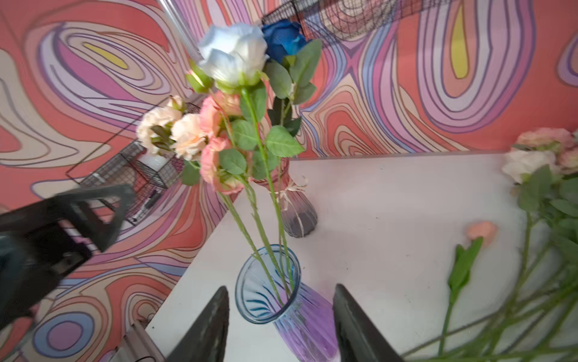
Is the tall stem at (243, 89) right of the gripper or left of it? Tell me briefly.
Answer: From the hand's current position, the tall stem at (243, 89) is to the left.
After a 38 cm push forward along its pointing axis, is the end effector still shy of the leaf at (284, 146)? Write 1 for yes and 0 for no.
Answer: 0
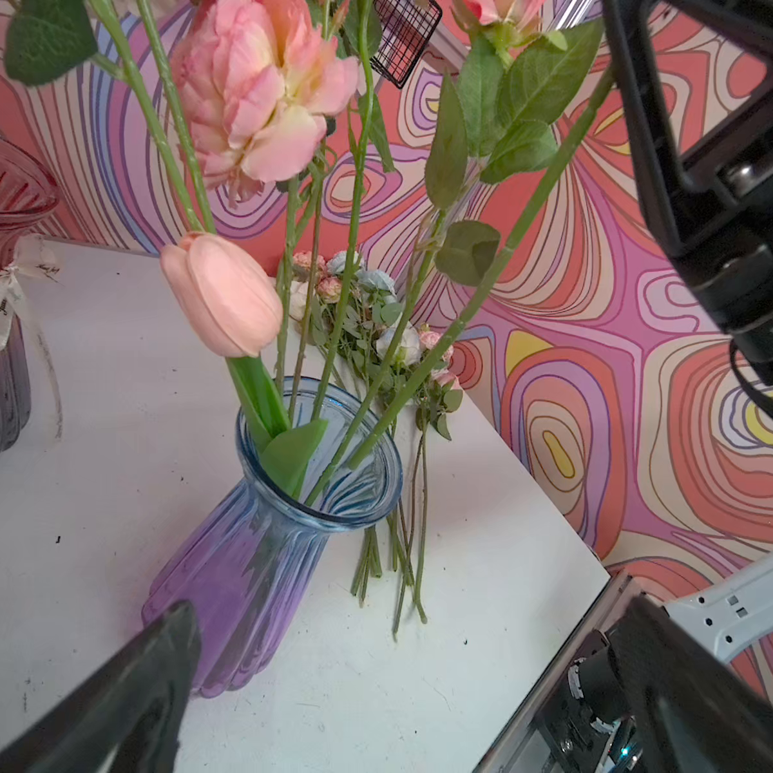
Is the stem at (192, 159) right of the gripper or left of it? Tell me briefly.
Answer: From the hand's current position, the stem at (192, 159) is to the left.
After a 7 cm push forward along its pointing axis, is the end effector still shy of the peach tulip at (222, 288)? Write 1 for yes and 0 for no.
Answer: 1
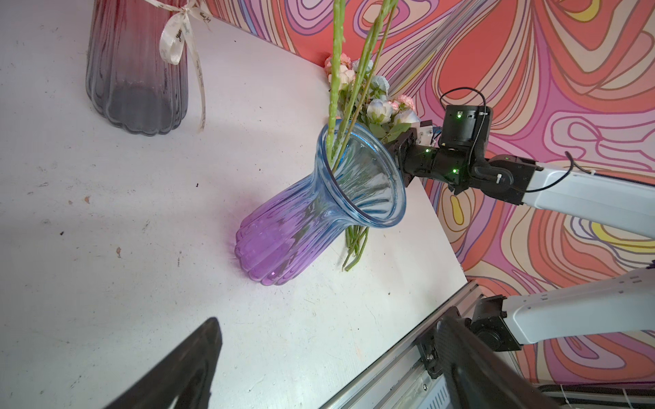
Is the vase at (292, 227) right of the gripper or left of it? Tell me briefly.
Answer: From the hand's current position, the vase at (292, 227) is to the left.
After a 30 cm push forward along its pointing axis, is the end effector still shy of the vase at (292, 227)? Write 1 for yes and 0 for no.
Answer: 0
